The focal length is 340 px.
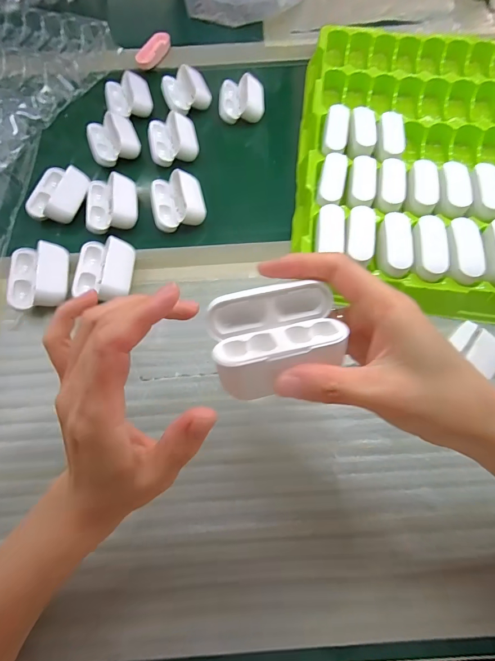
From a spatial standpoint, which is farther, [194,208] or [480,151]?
[480,151]

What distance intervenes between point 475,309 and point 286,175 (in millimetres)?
247

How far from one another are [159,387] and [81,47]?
443 millimetres

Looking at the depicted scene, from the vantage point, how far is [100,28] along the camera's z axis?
42.5 centimetres

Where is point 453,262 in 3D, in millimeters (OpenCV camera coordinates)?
(180, -60, 301)

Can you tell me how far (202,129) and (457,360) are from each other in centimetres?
41.2

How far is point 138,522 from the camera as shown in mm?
258

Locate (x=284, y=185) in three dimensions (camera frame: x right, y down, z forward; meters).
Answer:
(0.044, -0.170, 0.404)

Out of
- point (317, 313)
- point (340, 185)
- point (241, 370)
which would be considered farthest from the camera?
point (340, 185)

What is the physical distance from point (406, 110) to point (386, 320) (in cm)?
40.9

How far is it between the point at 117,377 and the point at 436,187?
0.346 m

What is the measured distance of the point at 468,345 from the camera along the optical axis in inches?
11.25

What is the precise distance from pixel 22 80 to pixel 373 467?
1.840 feet

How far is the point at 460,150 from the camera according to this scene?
42.4 centimetres

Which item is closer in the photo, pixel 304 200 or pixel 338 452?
pixel 338 452

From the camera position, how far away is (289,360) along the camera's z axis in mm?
159

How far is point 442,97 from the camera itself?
16.84 inches

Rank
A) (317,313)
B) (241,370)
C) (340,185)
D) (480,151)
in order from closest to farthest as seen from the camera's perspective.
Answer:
(241,370) < (317,313) < (340,185) < (480,151)

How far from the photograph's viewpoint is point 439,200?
0.334 metres

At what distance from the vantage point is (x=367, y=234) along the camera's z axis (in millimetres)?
314

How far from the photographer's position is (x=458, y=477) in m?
0.267

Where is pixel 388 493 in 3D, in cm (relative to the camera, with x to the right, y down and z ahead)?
(10.8, 12.5, 26.4)

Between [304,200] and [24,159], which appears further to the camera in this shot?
[24,159]
